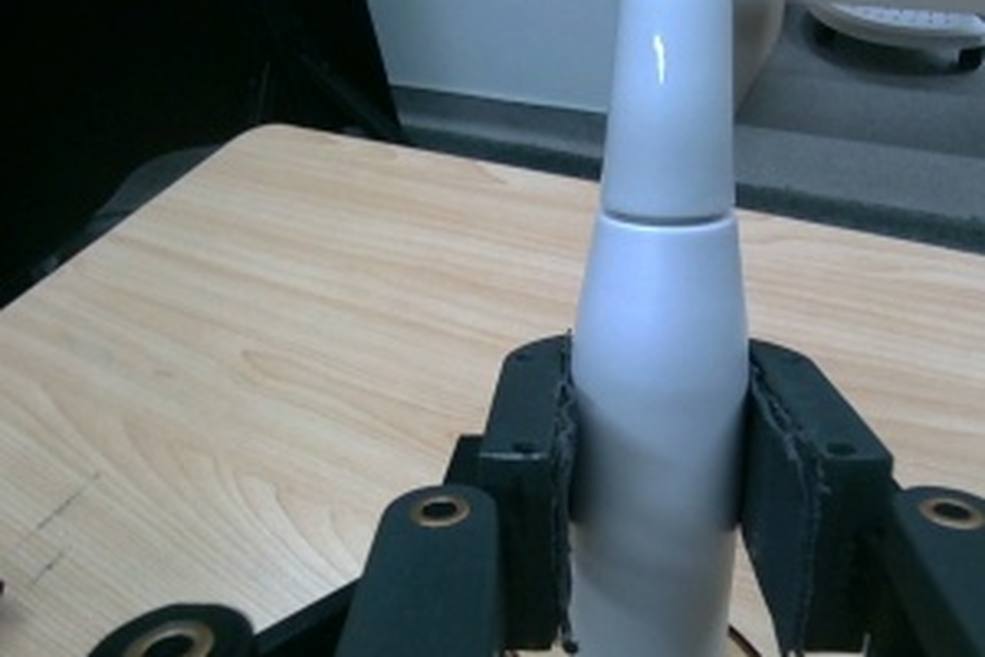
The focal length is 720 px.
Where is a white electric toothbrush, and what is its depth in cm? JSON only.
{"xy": [661, 362], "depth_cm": 8.4}
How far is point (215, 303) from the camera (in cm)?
37.3
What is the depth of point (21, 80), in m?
1.02
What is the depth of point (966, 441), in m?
0.28
